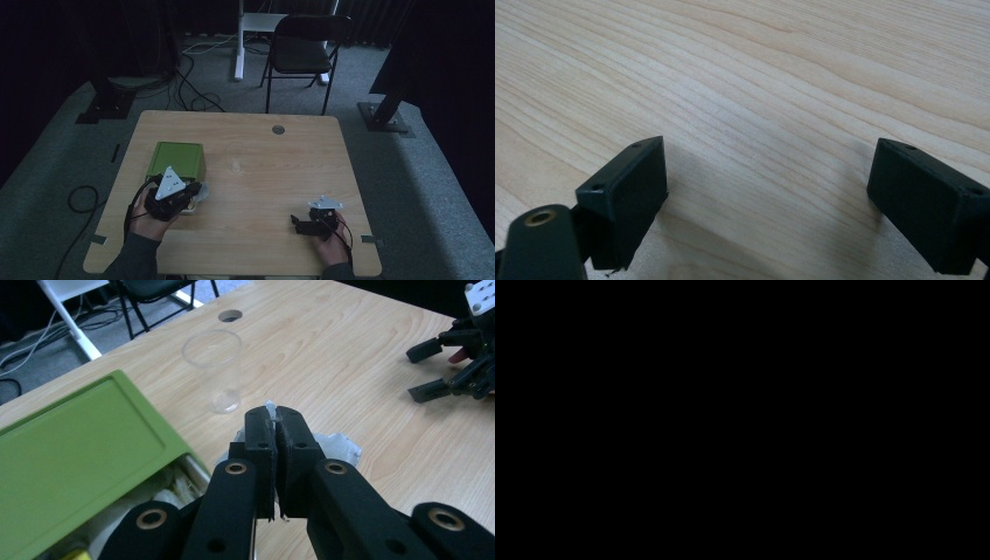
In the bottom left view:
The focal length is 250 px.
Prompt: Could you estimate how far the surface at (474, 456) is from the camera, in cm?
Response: Somewhere near 28.0 cm.

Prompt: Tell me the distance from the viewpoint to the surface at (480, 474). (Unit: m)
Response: 0.267 m.

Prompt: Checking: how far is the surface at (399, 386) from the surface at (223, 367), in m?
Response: 0.254 m or so.

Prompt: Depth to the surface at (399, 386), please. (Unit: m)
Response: About 0.357 m from the camera.

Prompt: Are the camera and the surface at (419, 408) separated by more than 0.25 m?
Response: yes

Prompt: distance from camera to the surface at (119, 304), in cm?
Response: That's 195.3 cm.

